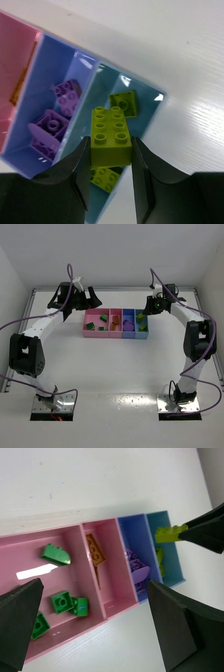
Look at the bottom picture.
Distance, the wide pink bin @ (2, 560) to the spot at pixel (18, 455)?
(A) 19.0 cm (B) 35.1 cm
(A) 19.0 cm
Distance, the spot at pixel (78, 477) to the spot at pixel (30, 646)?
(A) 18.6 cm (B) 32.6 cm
(B) 32.6 cm
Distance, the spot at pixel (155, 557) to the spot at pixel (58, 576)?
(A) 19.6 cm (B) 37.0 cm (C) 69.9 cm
(A) 19.6 cm
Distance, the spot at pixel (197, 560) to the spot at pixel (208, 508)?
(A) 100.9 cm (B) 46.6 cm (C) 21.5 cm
(C) 21.5 cm
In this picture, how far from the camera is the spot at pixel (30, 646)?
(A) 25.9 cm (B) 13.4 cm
(A) 25.9 cm
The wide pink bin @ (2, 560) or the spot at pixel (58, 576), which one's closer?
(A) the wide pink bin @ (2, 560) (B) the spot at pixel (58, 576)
(A) the wide pink bin @ (2, 560)
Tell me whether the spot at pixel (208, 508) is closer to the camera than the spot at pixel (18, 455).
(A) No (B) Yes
(A) No
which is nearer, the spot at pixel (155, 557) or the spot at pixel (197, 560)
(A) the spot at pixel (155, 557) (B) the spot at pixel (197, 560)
(A) the spot at pixel (155, 557)
